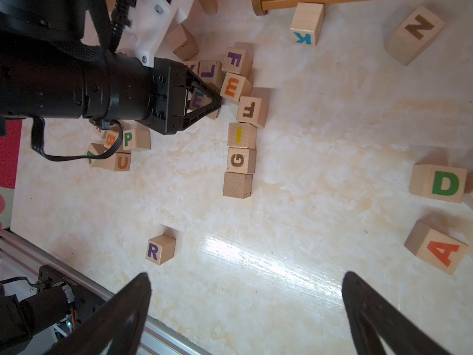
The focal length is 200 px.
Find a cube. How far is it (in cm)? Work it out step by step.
Position in the image: (413, 36)
Opposite edges: (401, 23), (427, 47)
Size in pixels = sqrt((427 - 401)**2 + (47 - 23)**2) = 35 px
Physical size ~ 3.2 cm
Distance from the camera = focal length * physical size / size in pixels = 200 * 3.2 / 35 = 18.3 cm
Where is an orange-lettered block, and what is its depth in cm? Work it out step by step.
Position in the image: (238, 86)
Opposite edges: (222, 84), (250, 92)
Size in pixels = sqrt((250 - 222)**2 + (92 - 84)**2) = 29 px
Physical size ~ 3.8 cm
Distance from the camera = focal length * physical size / size in pixels = 200 * 3.8 / 29 = 26.2 cm
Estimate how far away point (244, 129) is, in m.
0.249
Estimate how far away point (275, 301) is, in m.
0.261
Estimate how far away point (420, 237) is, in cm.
19.1
